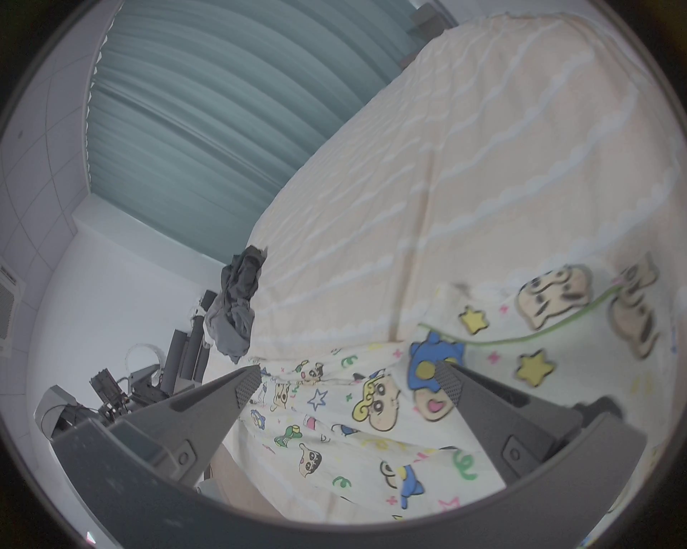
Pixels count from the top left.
From the camera's viewpoint, the closer of the spot at (371,422) and the spot at (281,118) is the spot at (371,422).
The photo places the spot at (448,320) at a depth of 12.1 centimeters.
The spot at (405,153) and the spot at (448,320) are 29.4 centimeters apart.
Seen from the camera, the spot at (224,384) lies at a depth of 5.9 centimeters.
Along the camera's viewing axis, the spot at (405,153) is 28.0 centimeters out.
Of the spot at (271,273) and the spot at (337,248), the one nearer the lens is the spot at (337,248).
Measured point to point, the spot at (271,273) and the spot at (337,248) are 31.5 centimeters apart.
